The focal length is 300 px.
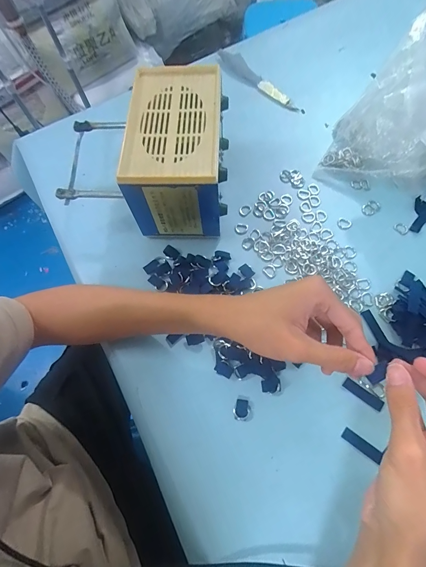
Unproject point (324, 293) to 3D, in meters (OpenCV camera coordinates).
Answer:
(0.096, 0.009, 0.259)

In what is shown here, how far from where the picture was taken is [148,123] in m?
0.352

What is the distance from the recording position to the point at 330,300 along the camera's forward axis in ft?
0.852

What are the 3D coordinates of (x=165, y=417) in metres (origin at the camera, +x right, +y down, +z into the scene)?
(-0.055, 0.154, 0.344)

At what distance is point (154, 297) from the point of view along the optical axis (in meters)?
0.309

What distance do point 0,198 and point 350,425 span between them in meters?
1.599

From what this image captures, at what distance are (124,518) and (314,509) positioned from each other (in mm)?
316

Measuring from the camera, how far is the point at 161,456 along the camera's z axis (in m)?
0.331

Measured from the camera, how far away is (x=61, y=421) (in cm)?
51.7

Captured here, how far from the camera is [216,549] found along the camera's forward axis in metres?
0.299

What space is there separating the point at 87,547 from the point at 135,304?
13.28 inches

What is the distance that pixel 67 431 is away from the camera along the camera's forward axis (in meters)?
0.506

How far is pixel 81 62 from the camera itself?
104.3 cm

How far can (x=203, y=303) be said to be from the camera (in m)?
0.286

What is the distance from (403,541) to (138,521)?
0.405 metres

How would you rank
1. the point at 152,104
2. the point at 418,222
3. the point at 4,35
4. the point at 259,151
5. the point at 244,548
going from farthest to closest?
the point at 4,35 > the point at 259,151 > the point at 418,222 > the point at 152,104 > the point at 244,548

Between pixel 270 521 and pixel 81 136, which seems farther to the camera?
pixel 81 136

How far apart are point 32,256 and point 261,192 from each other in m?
1.323

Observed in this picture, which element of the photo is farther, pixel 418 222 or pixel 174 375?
pixel 418 222

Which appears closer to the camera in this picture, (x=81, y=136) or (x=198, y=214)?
(x=198, y=214)

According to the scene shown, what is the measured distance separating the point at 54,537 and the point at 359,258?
0.541m

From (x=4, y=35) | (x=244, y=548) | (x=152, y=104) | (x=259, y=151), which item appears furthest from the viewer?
(x=4, y=35)

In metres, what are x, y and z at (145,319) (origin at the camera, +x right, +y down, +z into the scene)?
(-0.069, 0.037, 0.306)
